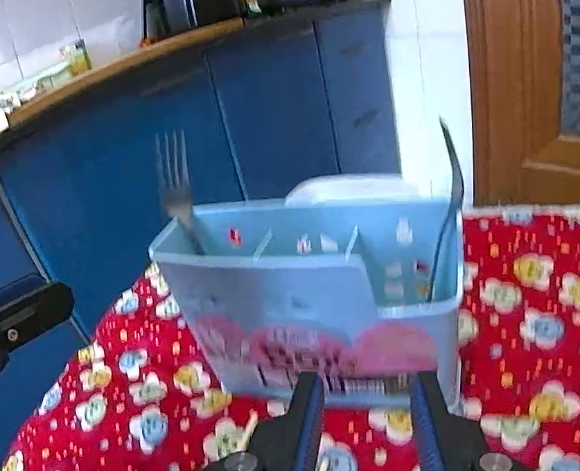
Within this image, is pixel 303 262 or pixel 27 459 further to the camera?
pixel 27 459

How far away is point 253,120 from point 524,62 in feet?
2.754

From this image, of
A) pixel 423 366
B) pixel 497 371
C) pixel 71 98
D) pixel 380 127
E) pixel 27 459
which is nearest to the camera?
pixel 423 366

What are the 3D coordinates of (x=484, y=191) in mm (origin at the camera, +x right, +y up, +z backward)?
(689, 169, -1405)

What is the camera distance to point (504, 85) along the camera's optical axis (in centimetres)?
116.2

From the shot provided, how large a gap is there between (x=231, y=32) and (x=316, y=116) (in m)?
0.386

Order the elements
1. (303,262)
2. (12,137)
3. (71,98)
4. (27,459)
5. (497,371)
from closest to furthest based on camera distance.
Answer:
(303,262)
(497,371)
(27,459)
(12,137)
(71,98)

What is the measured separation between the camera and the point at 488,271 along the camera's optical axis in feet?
1.222

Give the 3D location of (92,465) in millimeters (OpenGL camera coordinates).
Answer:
(-172, -181, -287)

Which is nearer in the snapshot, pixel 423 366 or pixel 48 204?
pixel 423 366

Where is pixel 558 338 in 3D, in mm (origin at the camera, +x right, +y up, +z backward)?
(214, -80, -284)

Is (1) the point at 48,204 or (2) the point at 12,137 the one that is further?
(1) the point at 48,204

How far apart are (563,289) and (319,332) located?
0.242m

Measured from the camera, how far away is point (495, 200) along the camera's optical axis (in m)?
1.394

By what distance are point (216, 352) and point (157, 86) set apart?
1.959 feet

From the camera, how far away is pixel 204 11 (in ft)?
3.118

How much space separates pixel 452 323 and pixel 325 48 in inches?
41.06

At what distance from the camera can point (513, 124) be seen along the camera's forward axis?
1208 mm

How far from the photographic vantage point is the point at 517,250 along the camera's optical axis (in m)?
0.377

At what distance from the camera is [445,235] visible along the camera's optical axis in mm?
245

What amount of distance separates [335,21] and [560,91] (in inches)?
28.04

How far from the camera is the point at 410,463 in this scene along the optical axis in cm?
23.0

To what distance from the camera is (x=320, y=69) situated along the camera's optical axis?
43.43 inches
